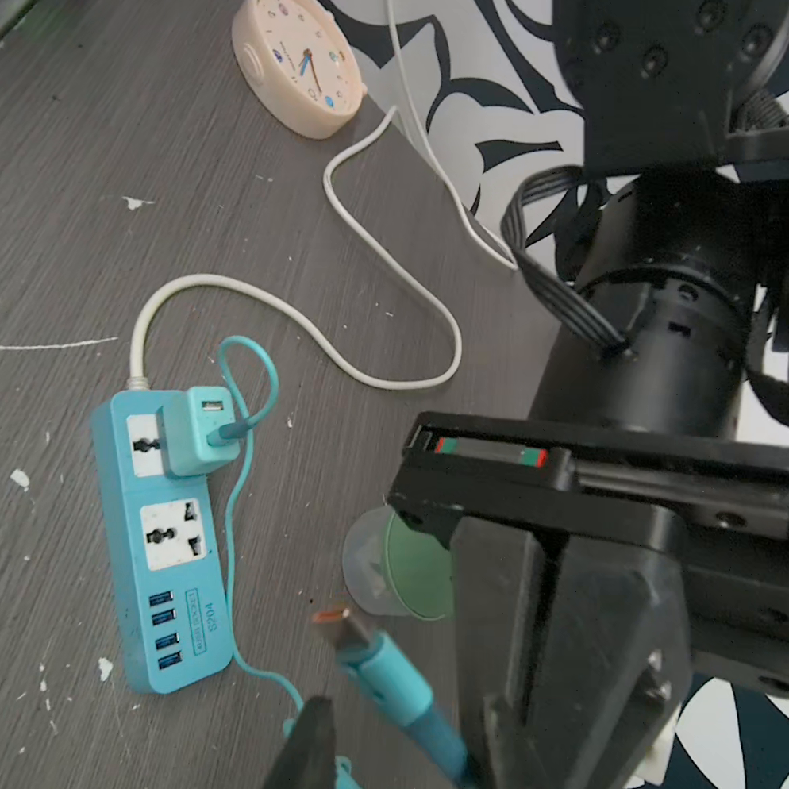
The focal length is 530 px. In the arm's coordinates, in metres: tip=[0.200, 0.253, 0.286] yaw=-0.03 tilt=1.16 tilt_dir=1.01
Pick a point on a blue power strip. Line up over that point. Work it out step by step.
Blue power strip: pixel (157, 511)
Going straight down, the gripper lands at: (4, 699)
Error right in the picture ≈ 0.038 m
Error up in the picture ≈ 0.091 m
Picture right, in the arm's axes = (cos(yaw), sin(yaw)) = (cos(-0.03), sin(-0.03)) = (1.000, -0.030)
Picture up, in the arm's axes = (-sin(yaw), cos(yaw)) = (0.030, 1.000)
Move = error right × picture right + error up × picture up = 0.038 × (1.000, -0.030) + 0.091 × (0.030, 1.000) = (0.041, 0.090) m
New position = tip + move = (0.200, 0.253) + (0.041, 0.090) = (0.241, 0.343) m
Distance to move = √(0.041² + 0.090²) = 0.099 m
Lined up already (within 0.02 m)? 0.099 ≥ 0.02, so no
